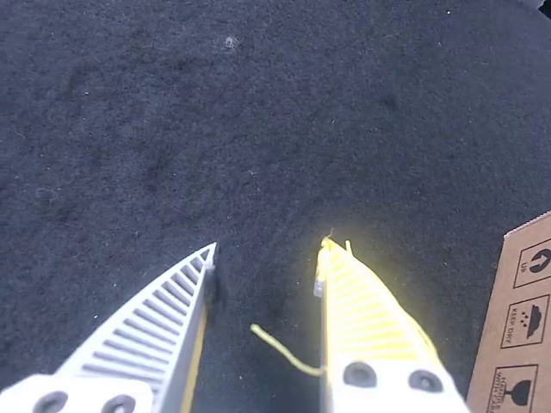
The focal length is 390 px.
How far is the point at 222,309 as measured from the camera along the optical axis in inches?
6.39

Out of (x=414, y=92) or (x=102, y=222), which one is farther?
(x=414, y=92)

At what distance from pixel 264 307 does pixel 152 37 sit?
0.157 m

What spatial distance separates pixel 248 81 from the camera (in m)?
0.217

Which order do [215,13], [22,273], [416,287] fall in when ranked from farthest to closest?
[215,13] → [416,287] → [22,273]

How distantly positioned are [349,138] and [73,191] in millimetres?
139

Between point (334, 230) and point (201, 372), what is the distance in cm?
8.6

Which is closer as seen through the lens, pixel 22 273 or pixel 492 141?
pixel 22 273

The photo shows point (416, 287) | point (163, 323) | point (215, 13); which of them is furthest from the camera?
point (215, 13)

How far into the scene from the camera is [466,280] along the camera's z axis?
192mm

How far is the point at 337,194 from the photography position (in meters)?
0.197

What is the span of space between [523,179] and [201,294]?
20.9 centimetres

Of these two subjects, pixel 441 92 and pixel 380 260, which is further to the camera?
pixel 441 92

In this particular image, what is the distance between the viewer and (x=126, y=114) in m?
0.192

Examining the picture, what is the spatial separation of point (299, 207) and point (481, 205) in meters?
0.104

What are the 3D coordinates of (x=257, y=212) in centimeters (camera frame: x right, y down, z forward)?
(-0.4, 0.5, 18.4)

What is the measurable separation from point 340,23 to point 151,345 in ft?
0.766

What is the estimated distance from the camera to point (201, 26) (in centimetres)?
22.7

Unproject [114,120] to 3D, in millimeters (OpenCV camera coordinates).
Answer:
(-72, -39, 189)

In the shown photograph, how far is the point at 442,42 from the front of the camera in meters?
0.268

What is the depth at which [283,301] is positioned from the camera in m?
0.169

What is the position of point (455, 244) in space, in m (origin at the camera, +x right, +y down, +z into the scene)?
(0.096, 0.022, 0.199)

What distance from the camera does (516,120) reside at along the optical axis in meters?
0.249
